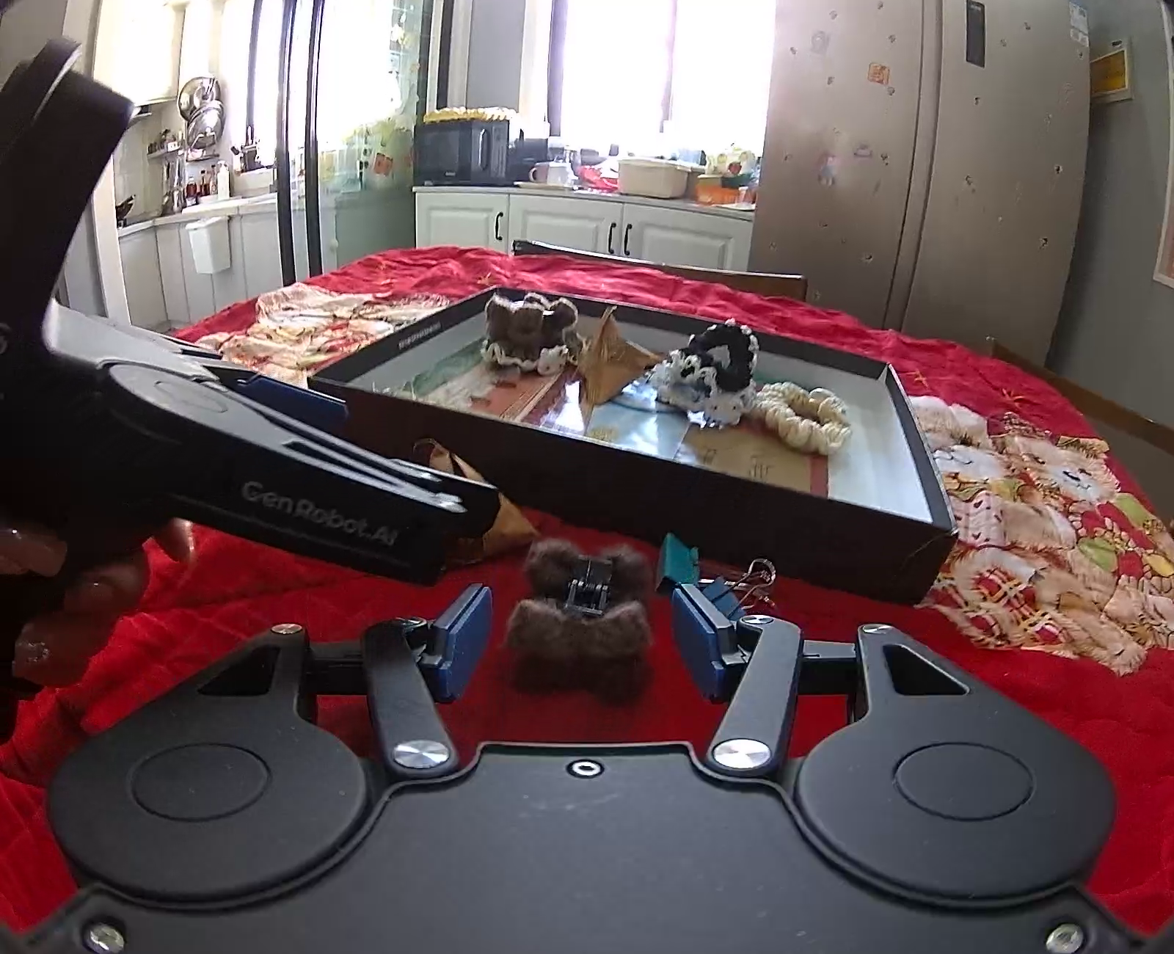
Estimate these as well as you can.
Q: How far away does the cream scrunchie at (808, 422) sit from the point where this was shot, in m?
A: 0.287
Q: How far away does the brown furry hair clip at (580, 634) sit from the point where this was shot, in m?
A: 0.161
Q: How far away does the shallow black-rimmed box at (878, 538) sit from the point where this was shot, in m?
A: 0.191
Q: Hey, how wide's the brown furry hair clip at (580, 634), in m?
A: 0.042
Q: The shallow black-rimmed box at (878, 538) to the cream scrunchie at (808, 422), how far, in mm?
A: 110
